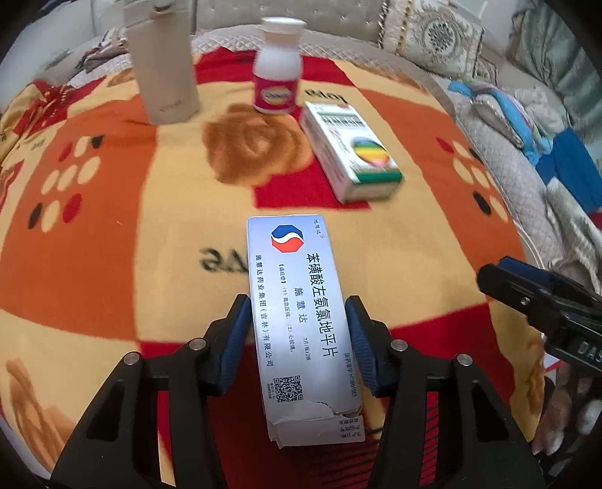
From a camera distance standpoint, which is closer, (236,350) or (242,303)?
(236,350)

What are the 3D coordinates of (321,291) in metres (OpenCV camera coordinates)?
(0.011, 0.023, 0.113)

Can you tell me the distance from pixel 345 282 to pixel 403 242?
0.06 metres

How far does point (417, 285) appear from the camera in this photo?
151 millimetres

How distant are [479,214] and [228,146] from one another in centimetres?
27.1

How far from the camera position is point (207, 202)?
16.0cm

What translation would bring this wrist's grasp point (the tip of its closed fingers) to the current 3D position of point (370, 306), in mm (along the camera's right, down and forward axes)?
(47, 4, 10)

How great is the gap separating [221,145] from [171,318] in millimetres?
151

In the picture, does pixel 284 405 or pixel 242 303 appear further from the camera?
pixel 242 303

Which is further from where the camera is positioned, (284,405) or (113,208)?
(113,208)

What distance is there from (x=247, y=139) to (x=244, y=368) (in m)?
0.19

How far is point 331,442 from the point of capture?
78 mm

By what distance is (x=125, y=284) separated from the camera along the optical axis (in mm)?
123

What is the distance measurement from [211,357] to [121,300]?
9.6cm

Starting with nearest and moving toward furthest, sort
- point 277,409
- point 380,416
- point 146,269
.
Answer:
1. point 277,409
2. point 380,416
3. point 146,269

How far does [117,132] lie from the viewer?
0.608ft

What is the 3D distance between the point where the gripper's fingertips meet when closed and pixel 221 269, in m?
0.05

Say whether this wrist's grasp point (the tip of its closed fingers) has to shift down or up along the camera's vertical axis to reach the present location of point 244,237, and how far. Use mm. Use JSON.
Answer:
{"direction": "up", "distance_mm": 40}

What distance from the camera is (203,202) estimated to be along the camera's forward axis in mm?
159

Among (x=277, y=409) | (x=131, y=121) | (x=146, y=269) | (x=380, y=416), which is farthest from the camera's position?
(x=131, y=121)

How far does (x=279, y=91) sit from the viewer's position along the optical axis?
19.5 cm

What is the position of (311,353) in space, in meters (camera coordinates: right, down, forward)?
(0.006, 0.049, 0.098)

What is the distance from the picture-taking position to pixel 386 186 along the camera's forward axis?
0.17m

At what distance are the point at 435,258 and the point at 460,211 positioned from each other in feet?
0.26

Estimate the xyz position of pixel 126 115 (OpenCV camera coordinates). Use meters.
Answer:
(-0.221, -0.168, 0.202)

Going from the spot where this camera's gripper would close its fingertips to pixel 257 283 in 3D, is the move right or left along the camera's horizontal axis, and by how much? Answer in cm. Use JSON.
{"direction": "left", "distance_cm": 2.0}

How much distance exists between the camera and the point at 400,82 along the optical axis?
1.129ft
